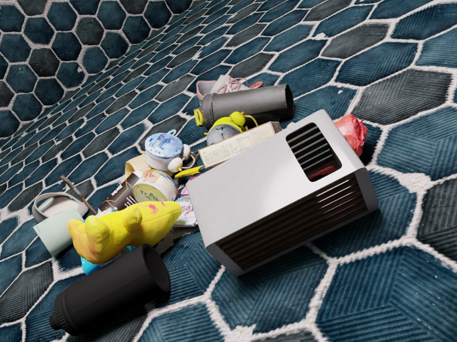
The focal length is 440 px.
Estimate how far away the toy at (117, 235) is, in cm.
78.5
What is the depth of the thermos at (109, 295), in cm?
73.6
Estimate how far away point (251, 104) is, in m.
0.954
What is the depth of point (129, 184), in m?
1.020
